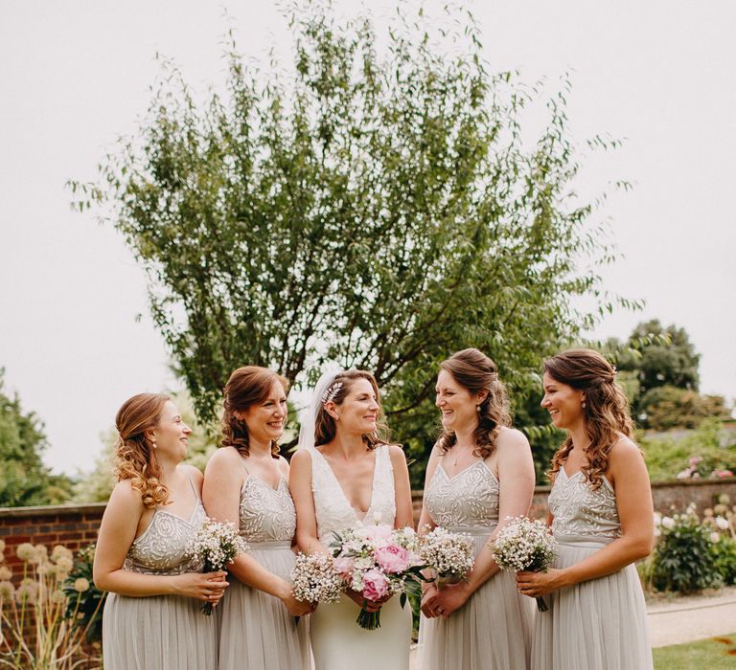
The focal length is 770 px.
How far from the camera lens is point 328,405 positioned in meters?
4.64

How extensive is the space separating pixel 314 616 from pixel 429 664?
764 mm

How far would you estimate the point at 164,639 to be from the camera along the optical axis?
153 inches

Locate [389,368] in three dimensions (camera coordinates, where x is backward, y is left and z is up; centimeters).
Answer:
(-820, -23, -35)

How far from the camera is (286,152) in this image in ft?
25.6

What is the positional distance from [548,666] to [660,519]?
10.7 m

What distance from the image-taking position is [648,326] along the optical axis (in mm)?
44812

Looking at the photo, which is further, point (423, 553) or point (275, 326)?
point (275, 326)

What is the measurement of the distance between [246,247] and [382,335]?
5.42 feet

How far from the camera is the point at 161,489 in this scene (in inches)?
155

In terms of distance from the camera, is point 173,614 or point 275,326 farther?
point 275,326

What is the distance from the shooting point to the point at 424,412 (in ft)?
28.5

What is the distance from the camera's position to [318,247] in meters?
7.80

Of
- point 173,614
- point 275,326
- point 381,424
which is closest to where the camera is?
point 173,614

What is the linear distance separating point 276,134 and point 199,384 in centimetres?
276

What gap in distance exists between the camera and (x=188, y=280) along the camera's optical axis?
25.3ft

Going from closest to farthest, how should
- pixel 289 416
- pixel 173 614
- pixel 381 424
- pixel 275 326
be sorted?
pixel 173 614 → pixel 381 424 → pixel 275 326 → pixel 289 416

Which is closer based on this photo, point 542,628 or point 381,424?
point 542,628

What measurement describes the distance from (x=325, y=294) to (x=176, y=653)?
4.47 meters

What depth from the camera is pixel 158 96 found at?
26.7 feet

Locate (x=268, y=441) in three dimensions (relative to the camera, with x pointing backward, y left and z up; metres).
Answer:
(-4.52, 0.59, -0.63)

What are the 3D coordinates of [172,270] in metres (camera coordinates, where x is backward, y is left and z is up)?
(-7.71, 1.97, 0.65)

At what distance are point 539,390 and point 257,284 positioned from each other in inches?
120
